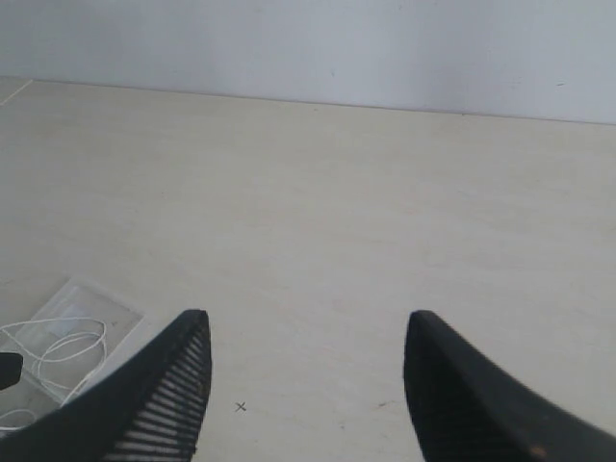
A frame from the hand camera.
finger-to-case @ (x=97, y=301) gap (m) = 0.43
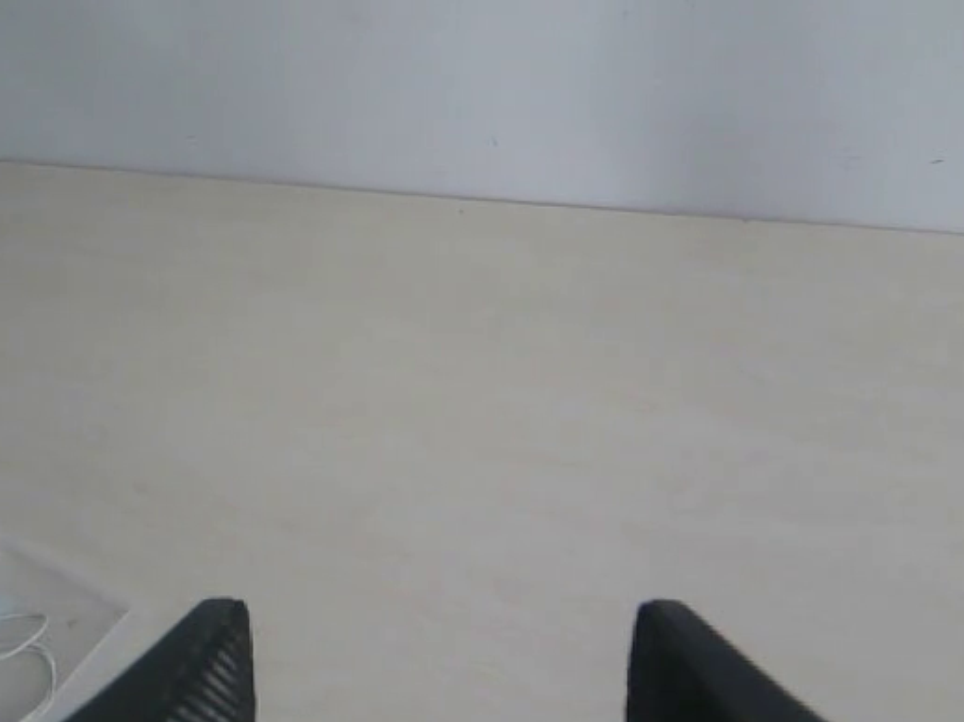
finger-to-case @ (x=23, y=583) gap (m) = 0.43
